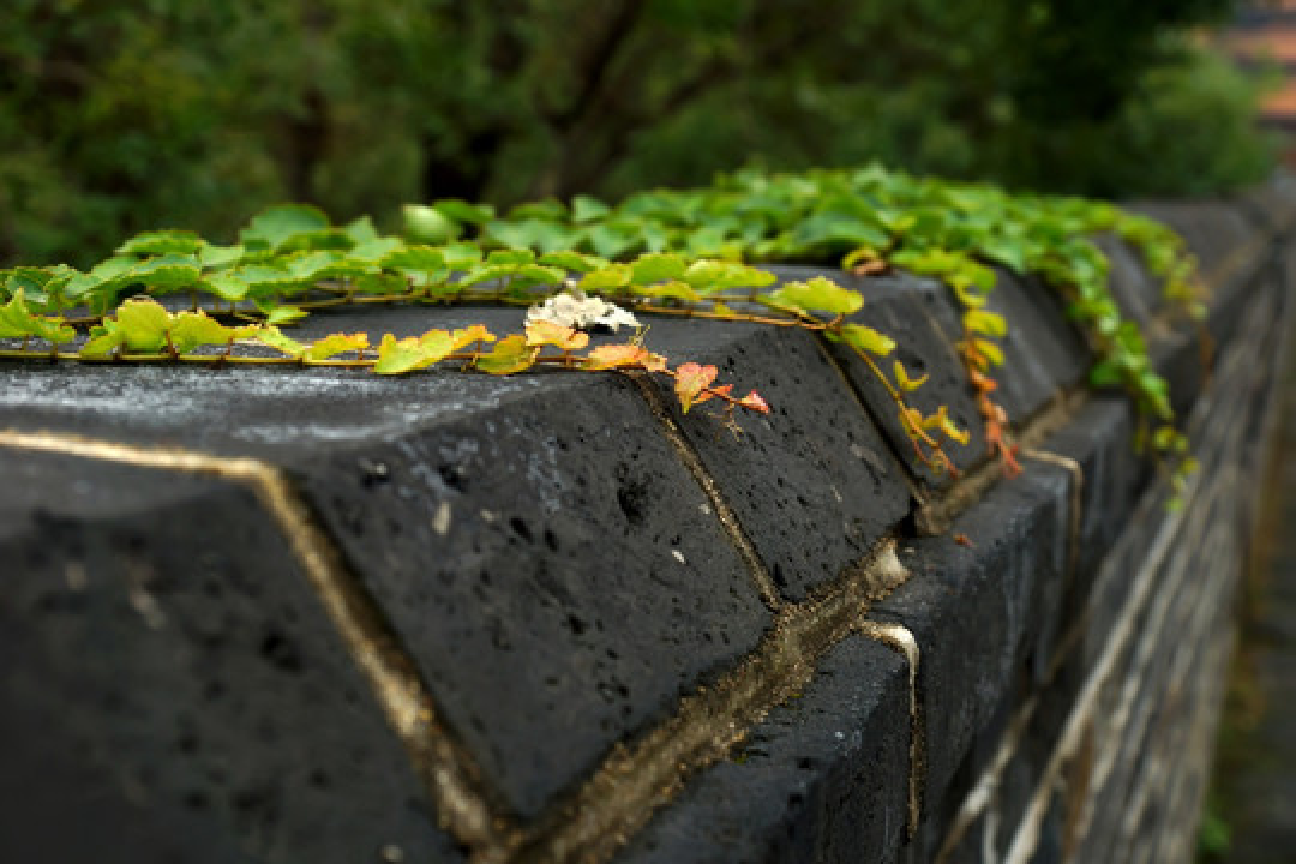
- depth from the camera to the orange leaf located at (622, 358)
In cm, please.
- 65.5 cm
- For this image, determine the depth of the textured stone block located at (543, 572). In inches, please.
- 22.7 in
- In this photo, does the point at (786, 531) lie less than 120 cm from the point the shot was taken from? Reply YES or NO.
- YES
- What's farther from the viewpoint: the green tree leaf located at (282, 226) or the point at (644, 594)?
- the green tree leaf located at (282, 226)
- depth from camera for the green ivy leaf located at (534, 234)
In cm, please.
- 100.7 cm
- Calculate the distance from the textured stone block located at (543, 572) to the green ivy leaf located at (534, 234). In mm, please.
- 458 mm
